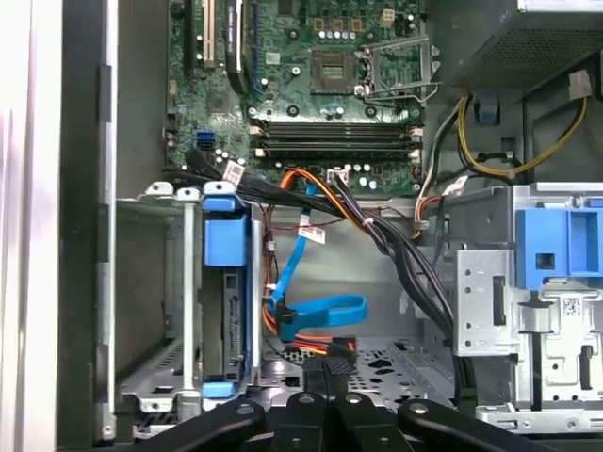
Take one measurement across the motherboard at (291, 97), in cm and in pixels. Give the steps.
Real span ≈ 24.6 cm
Opposite edges: (168, 97), (428, 97)
Span in the image = 428 - 168 = 260 px
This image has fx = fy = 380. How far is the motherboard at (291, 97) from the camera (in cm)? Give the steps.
Depth = focal length × real span / span in the image = 380 × 24.6 / 260 = 36.0 cm
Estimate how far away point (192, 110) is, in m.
0.355
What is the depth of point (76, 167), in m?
0.196
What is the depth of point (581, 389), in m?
0.214
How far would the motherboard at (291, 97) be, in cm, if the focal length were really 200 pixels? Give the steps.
Depth = focal length × real span / span in the image = 200 × 24.6 / 260 = 18.9 cm
